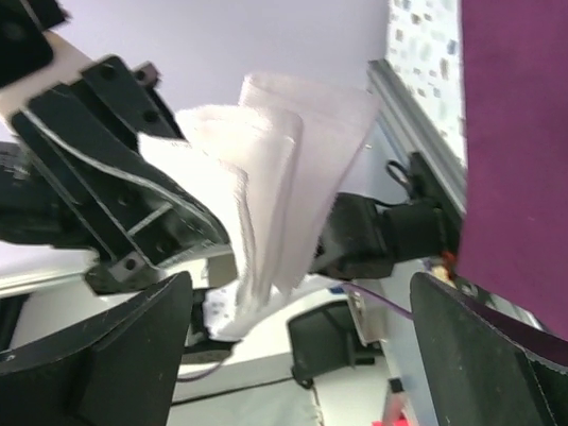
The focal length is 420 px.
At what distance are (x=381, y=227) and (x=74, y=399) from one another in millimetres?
372

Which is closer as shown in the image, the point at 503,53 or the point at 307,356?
the point at 503,53

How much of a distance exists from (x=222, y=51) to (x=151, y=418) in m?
0.55

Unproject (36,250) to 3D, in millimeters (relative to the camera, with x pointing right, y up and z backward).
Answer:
(-453, -69, -779)

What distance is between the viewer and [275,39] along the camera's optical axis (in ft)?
1.91

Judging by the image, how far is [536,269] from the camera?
300mm

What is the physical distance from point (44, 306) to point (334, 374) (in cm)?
180.4

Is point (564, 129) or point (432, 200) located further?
point (432, 200)

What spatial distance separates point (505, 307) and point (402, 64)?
312 mm

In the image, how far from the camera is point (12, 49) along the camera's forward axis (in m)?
0.21

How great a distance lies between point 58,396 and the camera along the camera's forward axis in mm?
68

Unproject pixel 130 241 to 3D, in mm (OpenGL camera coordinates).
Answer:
(-82, -15, -226)

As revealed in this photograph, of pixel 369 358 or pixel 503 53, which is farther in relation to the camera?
pixel 369 358

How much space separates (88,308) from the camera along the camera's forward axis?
2496mm

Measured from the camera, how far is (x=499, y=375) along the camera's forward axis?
0.251ft

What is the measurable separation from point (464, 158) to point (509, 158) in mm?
84

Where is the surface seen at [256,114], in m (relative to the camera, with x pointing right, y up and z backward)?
(-0.008, 0.030, -0.127)

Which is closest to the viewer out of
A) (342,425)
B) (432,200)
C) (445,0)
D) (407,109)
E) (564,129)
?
(564,129)

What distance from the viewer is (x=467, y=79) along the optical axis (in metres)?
0.35

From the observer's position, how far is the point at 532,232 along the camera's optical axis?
0.30 metres

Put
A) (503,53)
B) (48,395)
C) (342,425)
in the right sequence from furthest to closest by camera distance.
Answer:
(342,425)
(503,53)
(48,395)

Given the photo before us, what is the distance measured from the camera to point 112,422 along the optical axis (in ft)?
0.28

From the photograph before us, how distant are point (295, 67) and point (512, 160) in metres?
0.39
